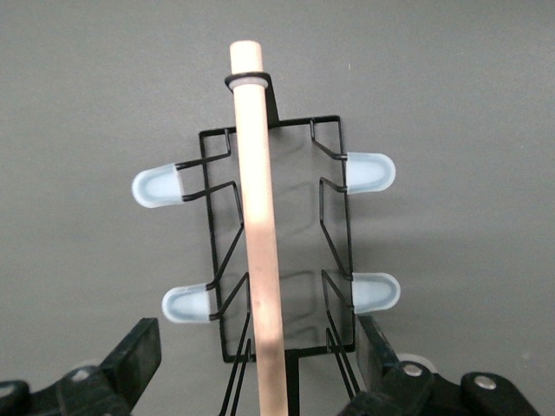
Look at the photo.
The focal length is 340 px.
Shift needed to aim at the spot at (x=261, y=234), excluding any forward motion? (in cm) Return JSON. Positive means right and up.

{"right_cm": 0, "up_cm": 5}

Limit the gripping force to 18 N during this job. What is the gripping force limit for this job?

18 N

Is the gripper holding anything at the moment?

It doesn't look like it, as nothing can be seen gripped between the black fingers at the bottom of the view.

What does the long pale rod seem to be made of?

It seems to be made of light-coloured wood.

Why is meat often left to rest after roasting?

Resting helps the meat keep more of its juices when it is cut.

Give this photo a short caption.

Black wire rack on a grey surface

